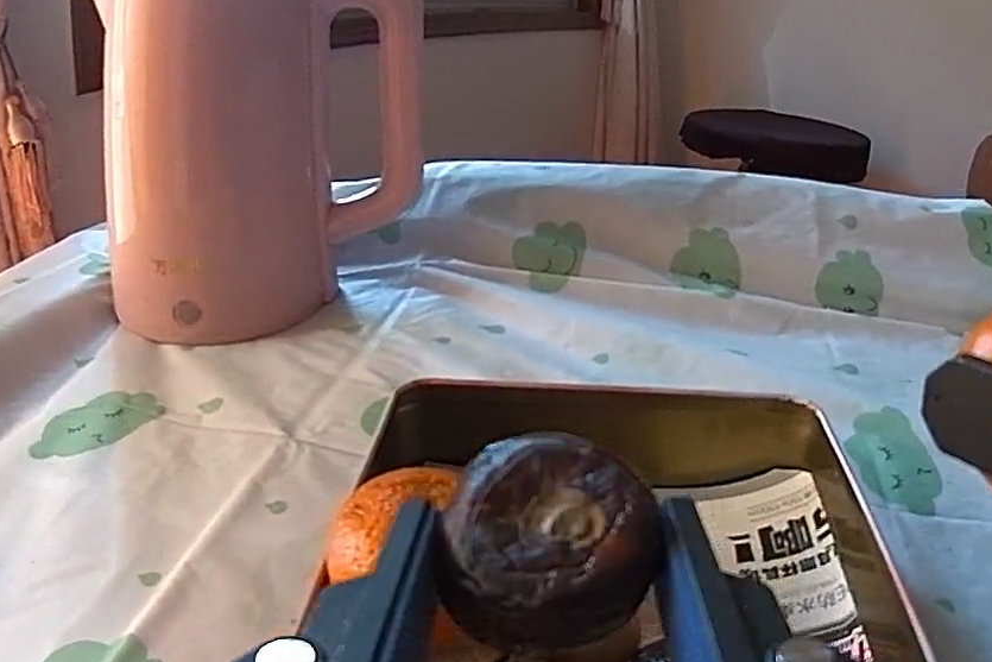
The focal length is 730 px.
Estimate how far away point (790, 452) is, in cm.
25.5
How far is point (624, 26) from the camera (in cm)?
224.6
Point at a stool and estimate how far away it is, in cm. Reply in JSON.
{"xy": [768, 143], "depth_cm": 200.5}
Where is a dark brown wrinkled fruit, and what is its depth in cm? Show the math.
Position in the image: (556, 544)
Endpoints: (502, 649), (595, 447)
Size in pixels = sqrt((595 - 502)^2 + (649 - 447)^2) = 222 px
Actual size: about 3.5 cm
Depth = focal length * actual size / size in pixels = 730 * 3.5 / 222 = 11.5 cm
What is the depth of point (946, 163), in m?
2.231
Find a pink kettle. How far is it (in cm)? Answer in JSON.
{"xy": [220, 207], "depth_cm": 34.8}
